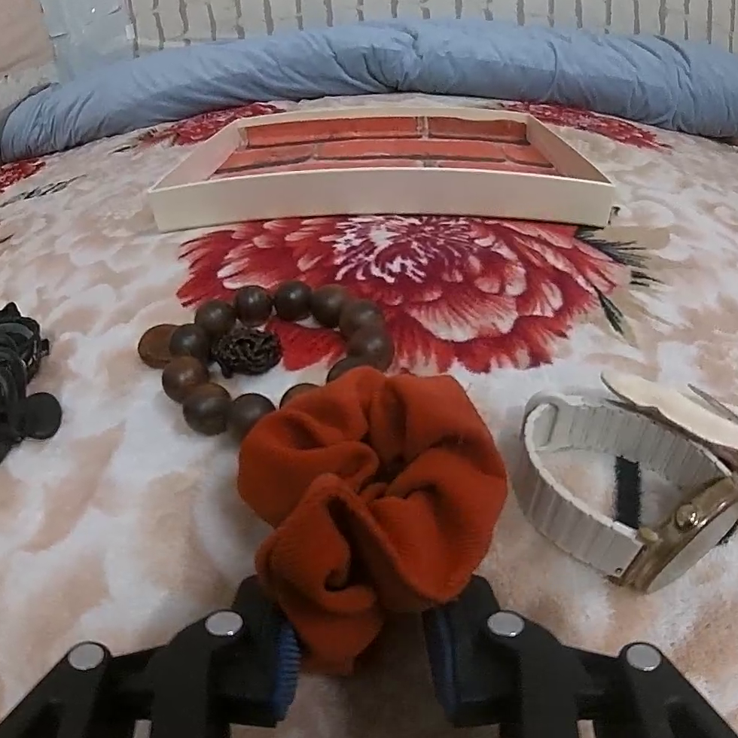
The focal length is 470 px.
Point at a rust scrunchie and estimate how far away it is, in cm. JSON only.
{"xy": [375, 480], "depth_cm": 10.3}
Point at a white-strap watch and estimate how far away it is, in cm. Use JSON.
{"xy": [647, 559], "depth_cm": 10.2}
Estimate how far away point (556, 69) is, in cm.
57.7
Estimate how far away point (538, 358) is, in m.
0.188
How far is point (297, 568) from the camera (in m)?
0.082
